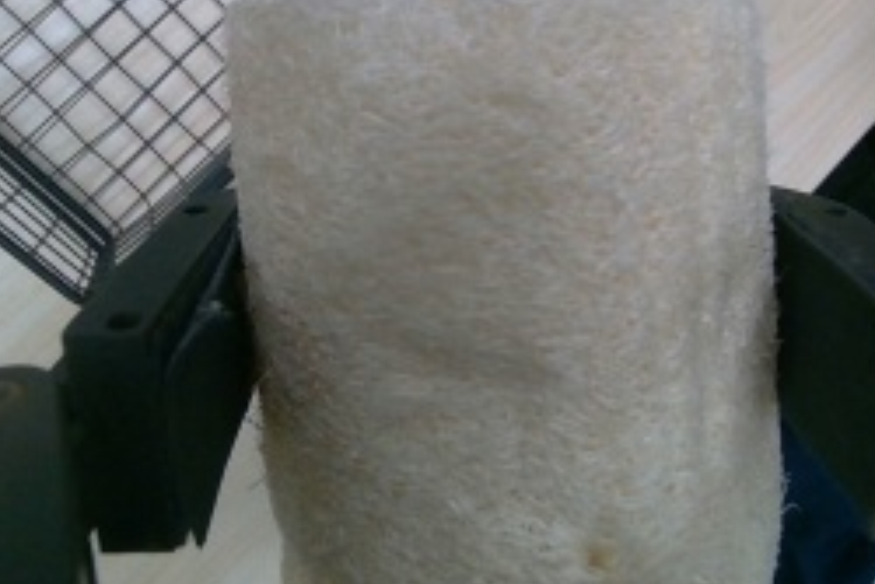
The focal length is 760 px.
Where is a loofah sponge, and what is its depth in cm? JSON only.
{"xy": [498, 110], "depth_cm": 6.8}
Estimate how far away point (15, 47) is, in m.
0.24
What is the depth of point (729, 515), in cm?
8.0
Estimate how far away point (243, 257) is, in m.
0.09
